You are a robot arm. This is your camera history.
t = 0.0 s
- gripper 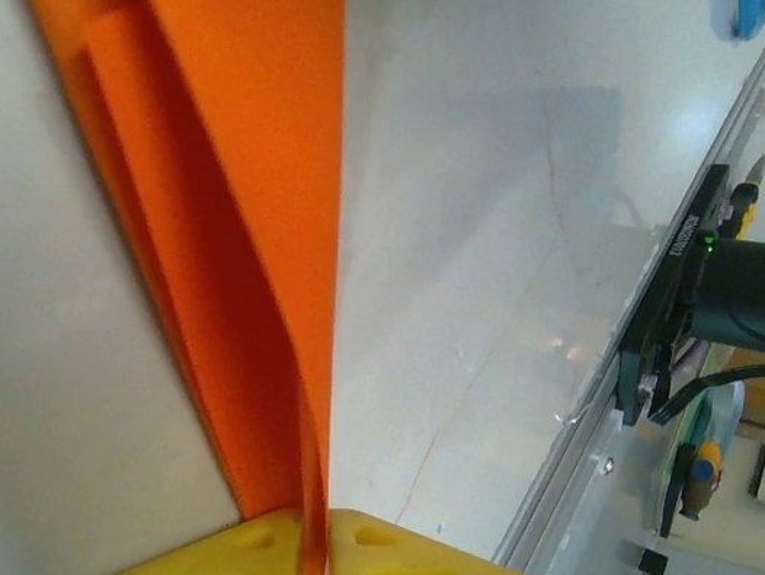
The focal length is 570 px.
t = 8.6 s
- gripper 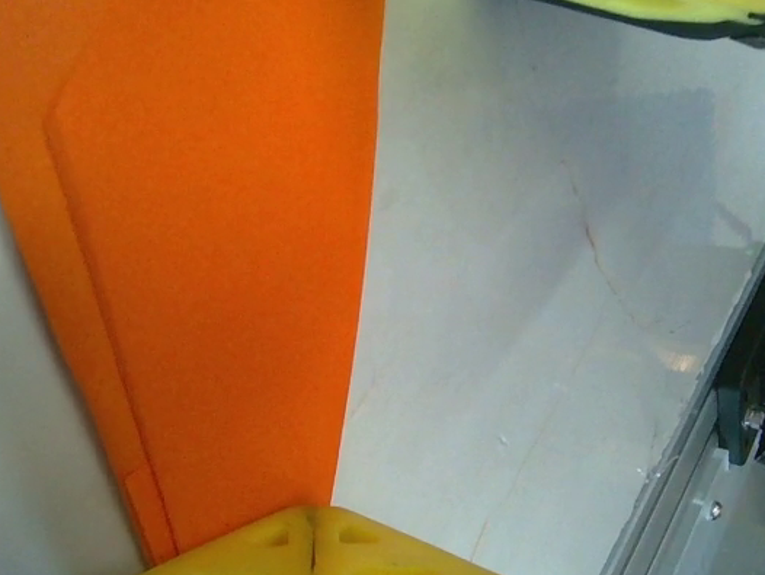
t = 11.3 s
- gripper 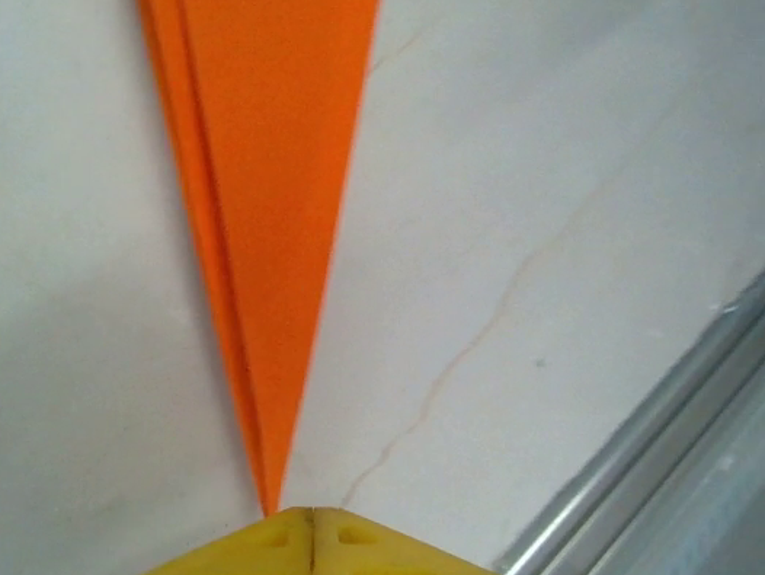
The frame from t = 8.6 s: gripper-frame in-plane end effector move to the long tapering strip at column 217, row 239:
left 12 mm, then up 51 mm
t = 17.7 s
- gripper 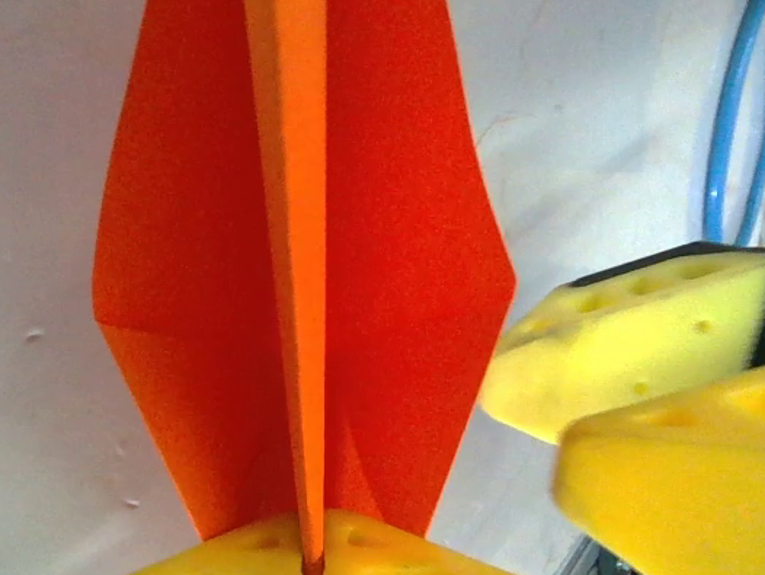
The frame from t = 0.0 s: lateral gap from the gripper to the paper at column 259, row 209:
left 7 mm
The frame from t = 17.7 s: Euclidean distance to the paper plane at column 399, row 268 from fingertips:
48 mm
